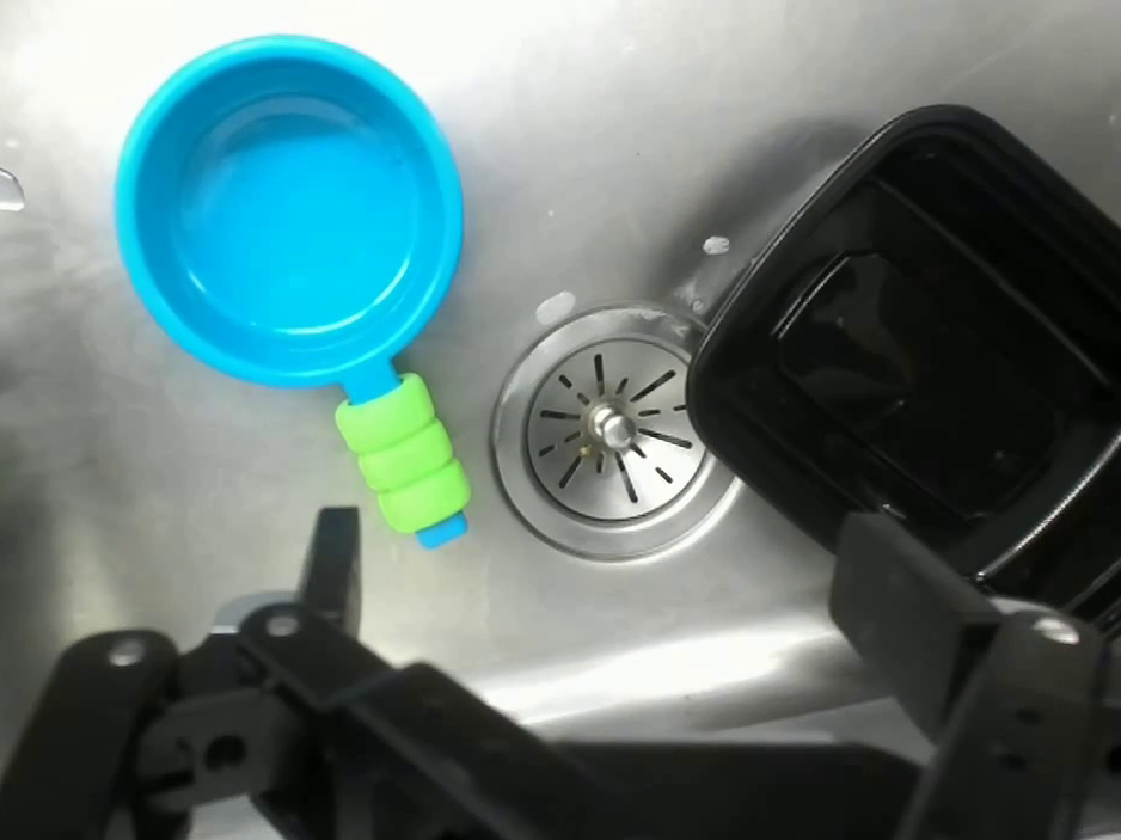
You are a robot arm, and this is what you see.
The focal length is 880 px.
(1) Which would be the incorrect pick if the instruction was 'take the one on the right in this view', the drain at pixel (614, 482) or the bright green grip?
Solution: the bright green grip
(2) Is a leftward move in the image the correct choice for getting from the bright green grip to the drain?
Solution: no
